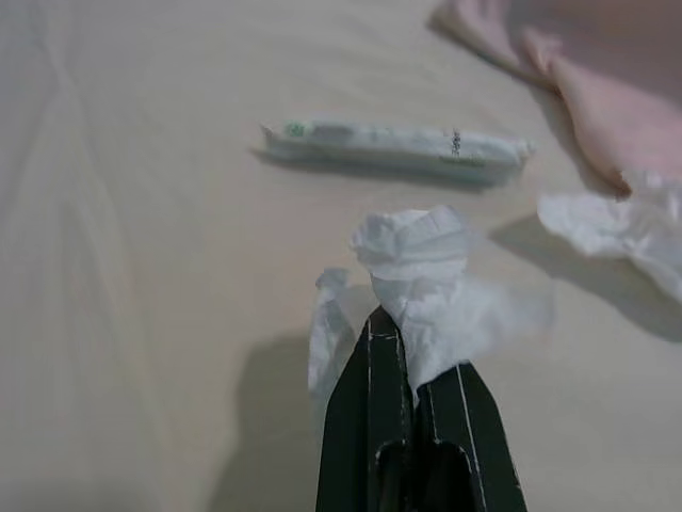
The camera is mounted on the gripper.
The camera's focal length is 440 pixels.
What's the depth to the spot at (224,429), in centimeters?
About 13.9 cm
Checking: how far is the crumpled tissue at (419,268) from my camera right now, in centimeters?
About 9.9 cm
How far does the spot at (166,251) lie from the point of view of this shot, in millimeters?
About 191 mm
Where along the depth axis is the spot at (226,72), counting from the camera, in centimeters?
About 31.4 cm
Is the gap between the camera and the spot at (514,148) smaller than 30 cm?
Yes
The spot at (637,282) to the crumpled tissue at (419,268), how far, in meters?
About 0.133 m
